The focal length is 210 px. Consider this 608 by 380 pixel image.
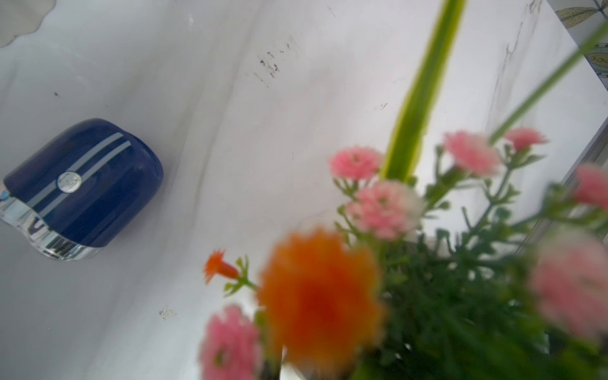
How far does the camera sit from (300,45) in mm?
170

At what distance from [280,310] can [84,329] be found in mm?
147

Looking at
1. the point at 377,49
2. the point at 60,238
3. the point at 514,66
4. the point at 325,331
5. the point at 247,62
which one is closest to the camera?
the point at 325,331

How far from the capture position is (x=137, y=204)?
129mm

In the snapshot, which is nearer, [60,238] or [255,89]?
[60,238]

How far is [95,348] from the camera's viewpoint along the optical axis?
0.439ft

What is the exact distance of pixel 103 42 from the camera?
144 millimetres

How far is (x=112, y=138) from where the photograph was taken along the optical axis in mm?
119

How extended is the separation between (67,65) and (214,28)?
9.7 centimetres

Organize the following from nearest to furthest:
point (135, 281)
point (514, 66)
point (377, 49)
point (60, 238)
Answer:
point (60, 238) < point (135, 281) < point (377, 49) < point (514, 66)

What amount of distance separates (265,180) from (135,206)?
0.08 meters

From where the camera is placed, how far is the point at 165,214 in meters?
0.15

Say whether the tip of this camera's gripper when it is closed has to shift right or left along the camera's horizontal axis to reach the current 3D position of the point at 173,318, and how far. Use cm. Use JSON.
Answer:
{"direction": "left", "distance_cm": 8.6}

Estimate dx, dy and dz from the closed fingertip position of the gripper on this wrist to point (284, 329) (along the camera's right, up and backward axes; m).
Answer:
(-0.006, 0.004, 0.021)

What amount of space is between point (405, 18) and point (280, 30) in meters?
0.12

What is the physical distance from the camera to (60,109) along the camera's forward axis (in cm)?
13.8

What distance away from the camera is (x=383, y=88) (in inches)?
7.18

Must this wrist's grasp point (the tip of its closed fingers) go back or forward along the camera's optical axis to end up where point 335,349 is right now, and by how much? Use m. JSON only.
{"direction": "back", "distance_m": 0.029}

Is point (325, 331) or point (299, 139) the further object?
point (299, 139)

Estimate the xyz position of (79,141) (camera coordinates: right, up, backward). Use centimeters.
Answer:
(-12.1, 2.2, -11.6)

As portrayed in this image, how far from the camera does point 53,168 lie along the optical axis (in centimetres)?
11.0

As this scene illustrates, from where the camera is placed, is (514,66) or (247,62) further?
(514,66)

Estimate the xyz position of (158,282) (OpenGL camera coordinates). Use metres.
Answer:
(-0.095, -0.061, -0.143)

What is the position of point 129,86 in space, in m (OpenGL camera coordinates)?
(-0.117, 0.063, -0.146)

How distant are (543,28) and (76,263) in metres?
0.45

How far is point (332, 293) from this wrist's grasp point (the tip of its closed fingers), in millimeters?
25

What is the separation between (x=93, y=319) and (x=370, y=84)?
0.25 metres
